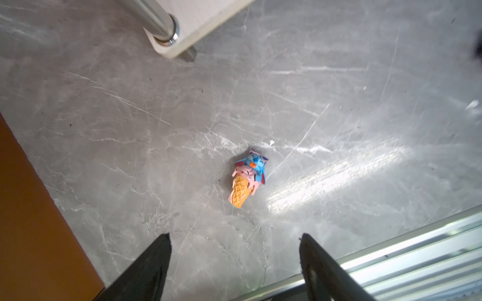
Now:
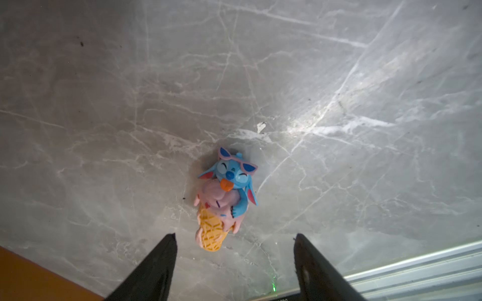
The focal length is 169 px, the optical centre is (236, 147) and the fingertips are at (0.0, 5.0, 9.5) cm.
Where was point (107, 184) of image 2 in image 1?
[175, 163]
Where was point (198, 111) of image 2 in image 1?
[243, 129]
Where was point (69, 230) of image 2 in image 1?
[126, 196]
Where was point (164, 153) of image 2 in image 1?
[218, 148]
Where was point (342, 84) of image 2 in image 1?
[309, 129]
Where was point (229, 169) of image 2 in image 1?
[255, 157]
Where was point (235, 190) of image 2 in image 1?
[256, 172]
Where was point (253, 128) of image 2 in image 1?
[268, 142]
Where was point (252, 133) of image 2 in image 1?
[267, 145]
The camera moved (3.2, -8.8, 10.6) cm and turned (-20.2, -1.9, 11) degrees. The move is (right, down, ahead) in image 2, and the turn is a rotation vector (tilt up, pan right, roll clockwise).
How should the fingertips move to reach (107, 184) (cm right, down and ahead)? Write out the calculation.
In image 1: (175, 163)
Lens distortion: small
Corrected for the turn = (175, 163) rotated by (20.2, 1.9, -11) degrees = (179, 114)
Disparity in x = 179 - 107 = 72 px
Pixels from centre = 179 - 236 = -57 px
Depth = (focal length * move right - pixels from centre * move ahead) / disparity = (169 * 3.2 - (-57) * 10.6) / 72 = (540.8 - (-604.2)) / 72 = 1145 / 72 = 15.9 cm
Right of the camera ~ -12.1 cm
Down from the camera ~ 3.3 cm
From the fingertips = (right, down, depth) - fingertips = (-12.1, 3.3, 15.9) - (0.0, 5.0, 9.5) = (-12.1, -1.7, 6.4) cm
Between the fingers? no
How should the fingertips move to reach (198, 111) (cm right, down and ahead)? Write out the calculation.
In image 1: (243, 129)
Lens distortion: small
Corrected for the turn = (243, 129) rotated by (20.2, 1.9, -11) degrees = (240, 62)
Disparity in y = 62 - 111 = -49 px
Pixels from centre = 62 - 147 = -85 px
Depth = (focal length * move down - pixels from centre * move ahead) / disparity = (169 * (-8.8) - (-85) * 10.6) / (-49) = (-1487.2 - (-901)) / (-49) = -586.2 / (-49) = 12.0 cm
Right of the camera ~ -2.7 cm
Down from the camera ~ -2.4 cm
From the fingertips = (right, down, depth) - fingertips = (-2.7, -2.4, 12.0) - (0.0, 5.0, 9.5) = (-2.7, -7.4, 2.5) cm
Between the fingers? no
